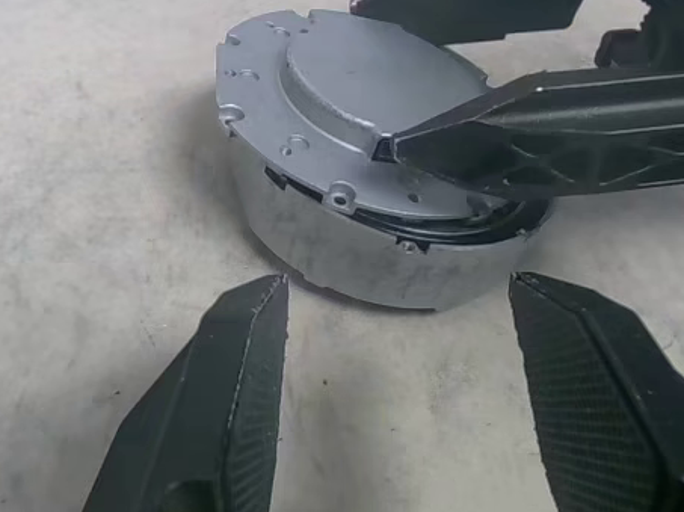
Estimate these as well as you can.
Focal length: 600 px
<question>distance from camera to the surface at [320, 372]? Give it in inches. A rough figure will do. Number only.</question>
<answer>6</answer>
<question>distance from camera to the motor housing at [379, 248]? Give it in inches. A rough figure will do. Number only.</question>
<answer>5</answer>
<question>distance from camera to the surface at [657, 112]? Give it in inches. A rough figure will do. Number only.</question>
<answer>5</answer>
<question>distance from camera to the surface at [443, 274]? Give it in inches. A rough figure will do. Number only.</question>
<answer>6</answer>
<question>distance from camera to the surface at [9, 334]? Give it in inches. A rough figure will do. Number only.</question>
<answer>5</answer>
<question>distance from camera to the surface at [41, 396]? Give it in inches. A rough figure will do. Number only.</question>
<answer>5</answer>
